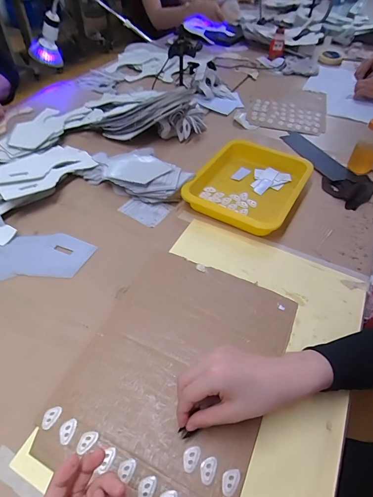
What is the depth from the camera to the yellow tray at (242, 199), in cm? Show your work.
Edges: (201, 168), (293, 206)
Actual size across the line of sight ≈ 20.4 cm
Size in the image = √((293 - 201)² + (206 - 168)²) = 100 px
Focal length ≈ 320 px
Depth = focal length · actual size / size in the image = 320 · 20.4 / 100 = 65.3 cm
